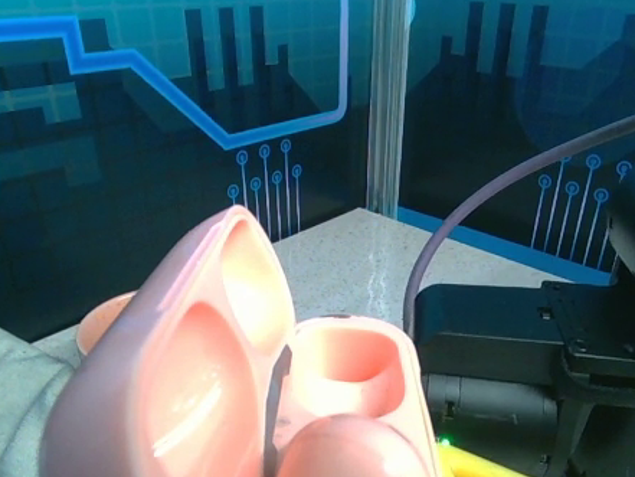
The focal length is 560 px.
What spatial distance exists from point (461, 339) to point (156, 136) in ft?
1.657

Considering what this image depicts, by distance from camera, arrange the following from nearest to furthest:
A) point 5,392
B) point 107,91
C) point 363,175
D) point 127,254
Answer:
1. point 5,392
2. point 107,91
3. point 127,254
4. point 363,175

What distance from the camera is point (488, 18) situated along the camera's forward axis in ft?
2.358

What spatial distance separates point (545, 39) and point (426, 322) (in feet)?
1.982

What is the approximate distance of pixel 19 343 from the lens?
0.488 m

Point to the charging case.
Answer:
(187, 460)

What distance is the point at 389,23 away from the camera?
0.796 meters

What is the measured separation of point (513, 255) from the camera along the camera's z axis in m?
0.765

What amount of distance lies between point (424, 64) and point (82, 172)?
48.7 cm

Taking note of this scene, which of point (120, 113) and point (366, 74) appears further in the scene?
point (366, 74)

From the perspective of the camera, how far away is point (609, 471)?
19.4 centimetres

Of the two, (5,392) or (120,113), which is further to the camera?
(120,113)

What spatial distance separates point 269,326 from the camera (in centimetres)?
8.3

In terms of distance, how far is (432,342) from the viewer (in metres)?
0.184

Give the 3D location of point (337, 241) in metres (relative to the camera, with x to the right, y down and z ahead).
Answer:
(0.029, 0.005, 0.778)

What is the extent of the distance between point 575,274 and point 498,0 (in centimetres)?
35.9

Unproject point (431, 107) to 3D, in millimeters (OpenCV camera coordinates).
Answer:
(165, -189, 818)

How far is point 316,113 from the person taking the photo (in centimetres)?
77.6
